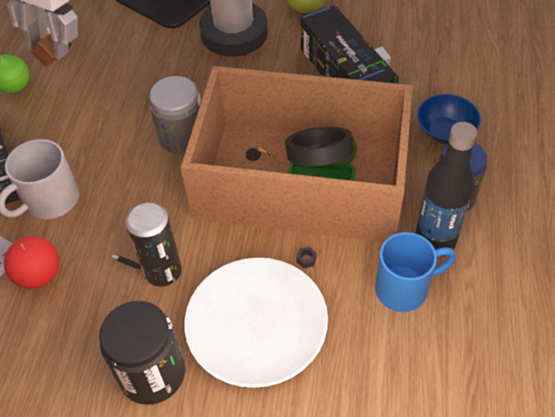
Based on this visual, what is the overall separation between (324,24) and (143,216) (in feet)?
1.649

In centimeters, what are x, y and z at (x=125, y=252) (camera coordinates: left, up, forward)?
(21.8, -6.4, 103.2)

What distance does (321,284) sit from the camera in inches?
39.00

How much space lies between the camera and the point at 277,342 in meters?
0.937

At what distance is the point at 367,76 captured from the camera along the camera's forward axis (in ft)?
3.691

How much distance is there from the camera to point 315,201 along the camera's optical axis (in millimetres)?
976

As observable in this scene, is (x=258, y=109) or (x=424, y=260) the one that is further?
(x=258, y=109)

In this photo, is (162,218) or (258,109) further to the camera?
(258,109)

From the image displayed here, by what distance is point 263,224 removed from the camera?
1.042 m

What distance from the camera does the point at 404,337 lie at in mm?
939

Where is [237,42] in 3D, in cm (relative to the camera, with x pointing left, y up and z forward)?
(6.9, 28.7, 123.9)

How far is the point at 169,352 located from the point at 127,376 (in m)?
0.054

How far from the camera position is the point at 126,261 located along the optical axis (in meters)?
1.014

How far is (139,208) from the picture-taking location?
2.990 ft

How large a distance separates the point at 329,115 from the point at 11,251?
0.504 meters

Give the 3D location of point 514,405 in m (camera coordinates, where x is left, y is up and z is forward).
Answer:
(-0.294, -0.243, 0.881)

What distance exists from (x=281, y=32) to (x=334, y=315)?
57.9 centimetres

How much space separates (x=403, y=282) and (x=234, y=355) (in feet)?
0.778

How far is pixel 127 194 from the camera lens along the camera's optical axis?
109.5 cm

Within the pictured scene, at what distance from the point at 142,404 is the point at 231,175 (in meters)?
0.314
